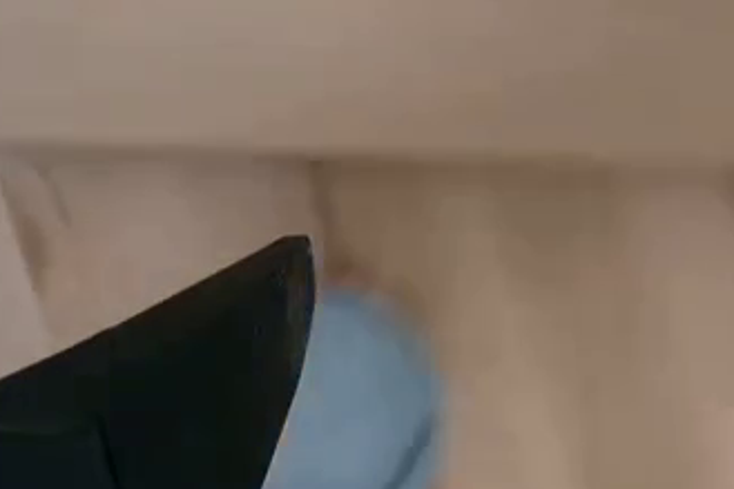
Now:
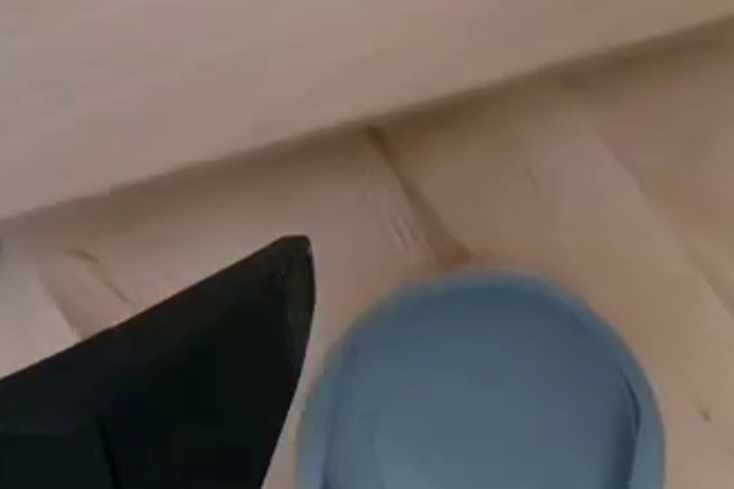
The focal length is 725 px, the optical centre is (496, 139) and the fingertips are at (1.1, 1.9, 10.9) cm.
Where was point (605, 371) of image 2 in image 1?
[418, 399]
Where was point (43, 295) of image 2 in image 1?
out of view
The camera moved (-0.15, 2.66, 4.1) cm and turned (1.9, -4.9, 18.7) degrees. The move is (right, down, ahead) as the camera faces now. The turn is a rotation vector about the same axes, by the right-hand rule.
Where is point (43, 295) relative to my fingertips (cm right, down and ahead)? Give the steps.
Same point in image 1: out of view, so can't triangulate
Depth ≈ 17.7 cm
Right of the camera ≈ -11.2 cm
Down from the camera ≈ 3.9 cm
Offset = (right, down, depth) - fingertips = (-11.2, 3.9, 17.7) - (1.1, 1.9, 10.9) = (-12.3, 2.0, 6.8) cm
Is that point where the fingertips would close? no
